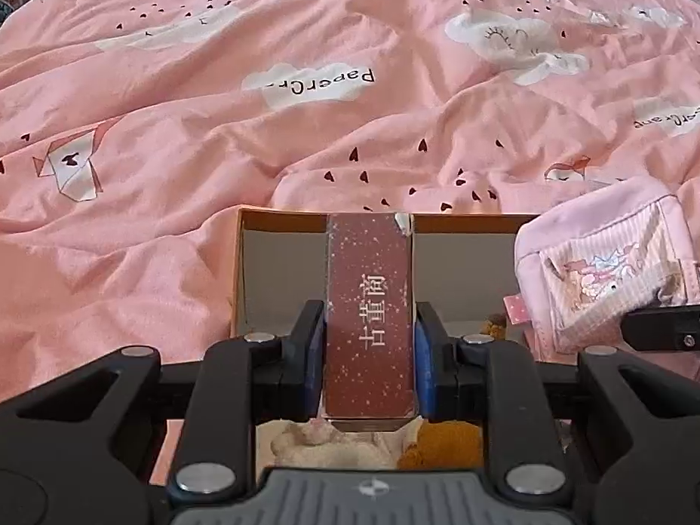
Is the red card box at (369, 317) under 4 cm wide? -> Yes
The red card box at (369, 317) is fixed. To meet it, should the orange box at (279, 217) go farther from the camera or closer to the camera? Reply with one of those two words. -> Closer
